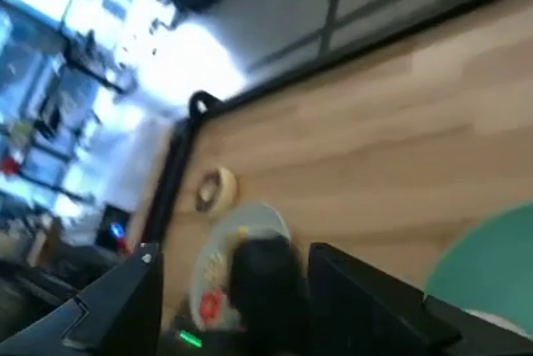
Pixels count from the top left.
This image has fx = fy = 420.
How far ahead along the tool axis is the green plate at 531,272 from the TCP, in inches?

6.1

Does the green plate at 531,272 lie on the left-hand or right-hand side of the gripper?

right

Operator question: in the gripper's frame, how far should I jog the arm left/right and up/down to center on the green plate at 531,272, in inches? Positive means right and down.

[8.4, 3.8]

